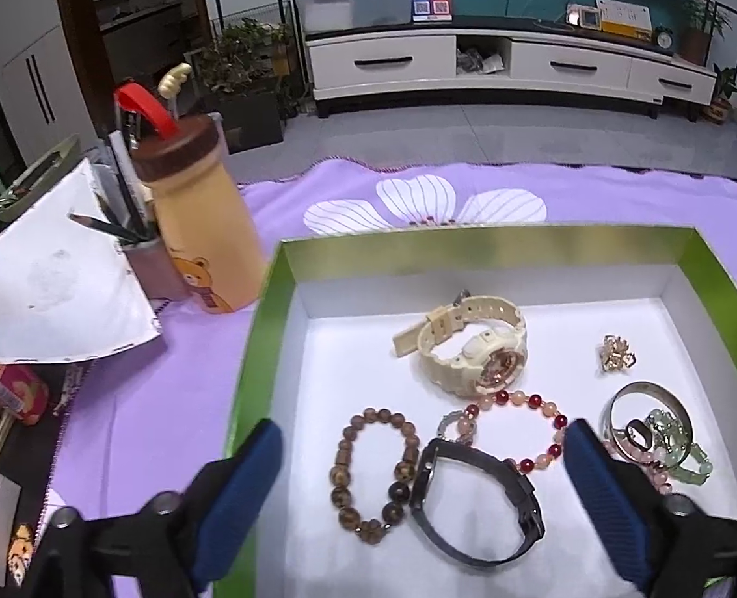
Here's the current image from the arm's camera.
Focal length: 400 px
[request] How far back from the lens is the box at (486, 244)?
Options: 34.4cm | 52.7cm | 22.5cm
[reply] 22.5cm
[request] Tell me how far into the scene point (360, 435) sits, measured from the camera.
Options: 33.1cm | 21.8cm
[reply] 21.8cm
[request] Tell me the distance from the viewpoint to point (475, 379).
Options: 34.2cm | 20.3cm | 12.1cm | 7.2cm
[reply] 20.3cm
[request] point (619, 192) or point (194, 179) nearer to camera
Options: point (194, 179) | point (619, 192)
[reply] point (194, 179)
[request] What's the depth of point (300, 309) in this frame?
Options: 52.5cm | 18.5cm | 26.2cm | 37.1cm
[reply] 26.2cm
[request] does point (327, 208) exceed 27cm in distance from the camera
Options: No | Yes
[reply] Yes
